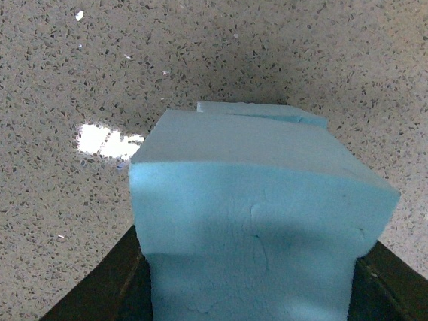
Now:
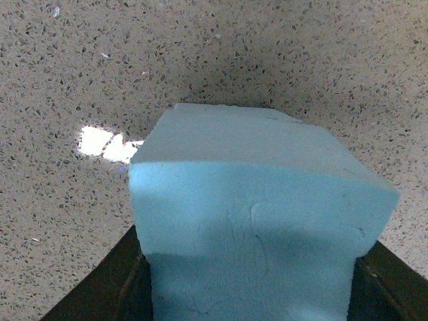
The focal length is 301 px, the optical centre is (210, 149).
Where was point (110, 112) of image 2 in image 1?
[133, 111]
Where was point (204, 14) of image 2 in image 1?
[223, 15]
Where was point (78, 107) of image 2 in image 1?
[102, 107]
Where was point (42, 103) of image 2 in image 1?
[67, 104]
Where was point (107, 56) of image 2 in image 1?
[130, 57]
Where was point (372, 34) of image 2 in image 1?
[384, 31]
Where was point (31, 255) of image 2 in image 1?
[58, 252]
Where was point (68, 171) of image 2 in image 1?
[92, 169]
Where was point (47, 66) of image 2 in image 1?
[71, 68]
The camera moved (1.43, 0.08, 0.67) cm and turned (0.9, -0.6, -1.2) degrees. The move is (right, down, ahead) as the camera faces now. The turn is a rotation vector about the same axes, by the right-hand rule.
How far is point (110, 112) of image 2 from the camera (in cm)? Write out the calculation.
Same point in image 1: (133, 111)
Lens distortion: small
Corrected for the turn = (133, 111) rotated by (-0.9, 0.6, 1.2) degrees = (137, 114)
Shift in x = 137 - 110 = 27 px
Pixels from centre = 137 - 210 = -73 px
Depth = (focal length * move right - pixels from centre * move ahead) / shift = (301 * 1.43 - (-73) * 0.67) / 27 = (430.43 - (-48.91)) / 27 = 479.34 / 27 = 17.8 cm
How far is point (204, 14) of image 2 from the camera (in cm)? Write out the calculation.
Same point in image 1: (223, 15)
Lens distortion: small
Corrected for the turn = (223, 15) rotated by (-0.9, 0.6, 1.2) degrees = (229, 21)
Shift in x = 229 - 204 = 25 px
Pixels from centre = 229 - 210 = 19 px
Depth = (focal length * move right - pixels from centre * move ahead) / shift = (301 * 1.43 - 19 * 0.67) / 25 = (430.43 - 12.73) / 25 = 417.7 / 25 = 16.7 cm
